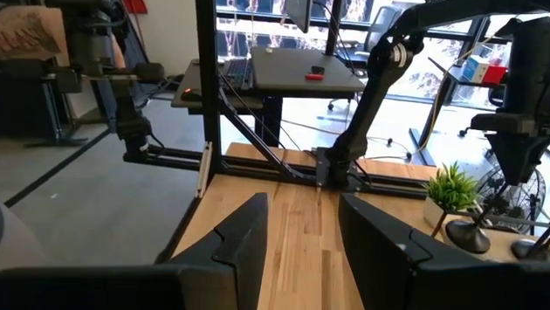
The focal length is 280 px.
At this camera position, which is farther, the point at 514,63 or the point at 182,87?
the point at 182,87

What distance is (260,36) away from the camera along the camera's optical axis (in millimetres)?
3556

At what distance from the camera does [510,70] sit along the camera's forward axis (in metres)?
0.370

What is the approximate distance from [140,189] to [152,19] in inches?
95.80

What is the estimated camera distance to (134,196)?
1964 millimetres

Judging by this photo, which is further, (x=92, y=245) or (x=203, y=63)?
(x=92, y=245)

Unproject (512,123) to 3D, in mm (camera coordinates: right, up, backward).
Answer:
(282, 37, -326)

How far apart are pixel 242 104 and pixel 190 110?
20.5cm

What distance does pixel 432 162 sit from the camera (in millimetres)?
2547

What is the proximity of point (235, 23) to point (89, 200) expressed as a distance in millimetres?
2621

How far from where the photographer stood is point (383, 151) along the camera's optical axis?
2.692 metres

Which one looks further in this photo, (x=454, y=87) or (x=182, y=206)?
(x=454, y=87)

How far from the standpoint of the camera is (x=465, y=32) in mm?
3339

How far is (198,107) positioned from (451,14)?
0.874 m

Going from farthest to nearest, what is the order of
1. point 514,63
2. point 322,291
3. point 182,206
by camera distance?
point 182,206, point 322,291, point 514,63

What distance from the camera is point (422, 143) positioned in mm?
2755

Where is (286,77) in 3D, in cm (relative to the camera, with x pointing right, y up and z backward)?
(5.1, 33.2, -120.4)

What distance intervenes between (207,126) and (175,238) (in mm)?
299

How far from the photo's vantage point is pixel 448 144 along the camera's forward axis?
112.65 inches

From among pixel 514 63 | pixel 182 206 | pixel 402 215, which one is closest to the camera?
pixel 514 63

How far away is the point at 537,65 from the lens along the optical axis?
0.344 m

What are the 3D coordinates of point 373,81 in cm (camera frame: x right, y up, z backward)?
(21.3, 15.9, -60.5)

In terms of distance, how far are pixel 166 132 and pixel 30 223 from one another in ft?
4.286
